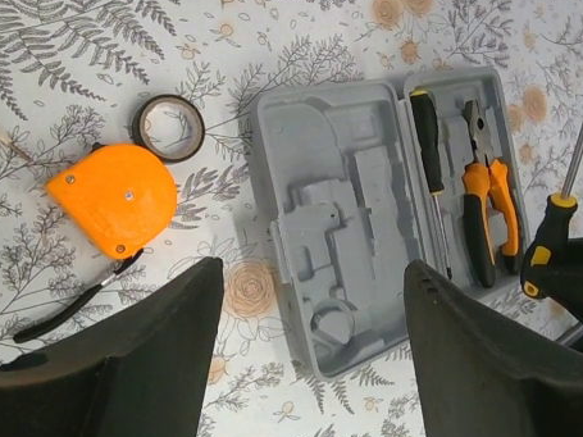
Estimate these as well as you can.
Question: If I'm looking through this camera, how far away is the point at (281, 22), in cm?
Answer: ~35.6 cm

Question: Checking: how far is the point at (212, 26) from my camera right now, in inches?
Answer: ~13.0 in

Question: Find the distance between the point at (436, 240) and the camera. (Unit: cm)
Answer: ~39.3 cm

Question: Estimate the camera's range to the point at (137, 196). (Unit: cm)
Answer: ~28.8 cm

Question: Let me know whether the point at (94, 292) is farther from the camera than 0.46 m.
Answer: no

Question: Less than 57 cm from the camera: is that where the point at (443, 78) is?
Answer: yes

